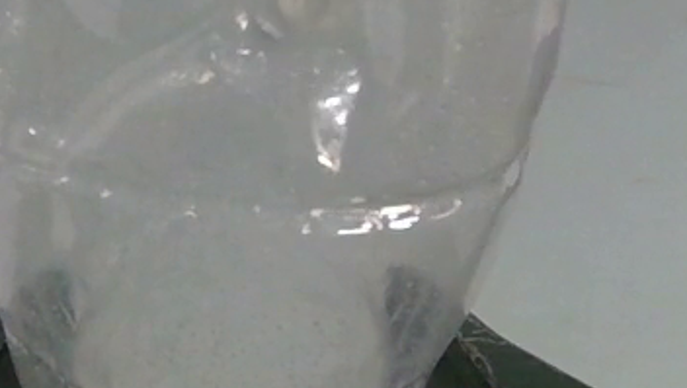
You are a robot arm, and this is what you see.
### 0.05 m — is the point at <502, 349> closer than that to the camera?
no

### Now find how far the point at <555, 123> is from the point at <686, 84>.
About 0.05 m.

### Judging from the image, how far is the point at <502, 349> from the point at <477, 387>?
Close to 0.01 m.

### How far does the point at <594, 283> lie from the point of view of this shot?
Close to 0.33 m.

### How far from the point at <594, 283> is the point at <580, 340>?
0.02 m

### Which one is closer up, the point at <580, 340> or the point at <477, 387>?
The point at <477, 387>, it seems.

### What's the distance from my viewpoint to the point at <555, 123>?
Maybe 0.35 m.

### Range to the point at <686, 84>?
Looks like 0.34 m.

